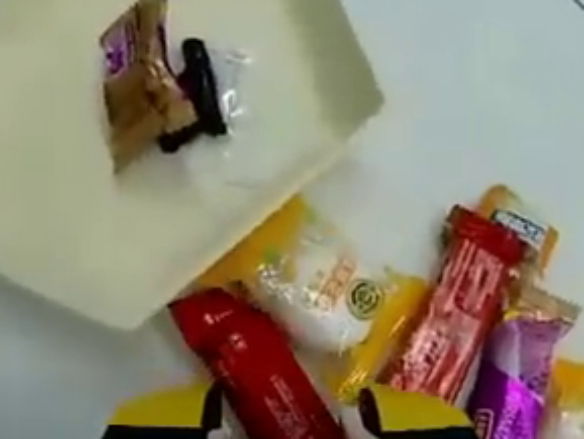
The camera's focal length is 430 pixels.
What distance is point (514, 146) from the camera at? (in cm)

That's 18.3 centimeters.

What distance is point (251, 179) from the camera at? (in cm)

That's 16.0 centimeters.

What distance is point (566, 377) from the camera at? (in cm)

That's 13.0 centimeters.

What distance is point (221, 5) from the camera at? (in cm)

That's 19.4 centimeters.

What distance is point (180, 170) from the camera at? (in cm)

That's 16.1 centimeters.

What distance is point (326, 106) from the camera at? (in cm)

That's 16.9 centimeters.

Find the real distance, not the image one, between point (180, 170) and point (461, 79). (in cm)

roughly 14.2 centimeters

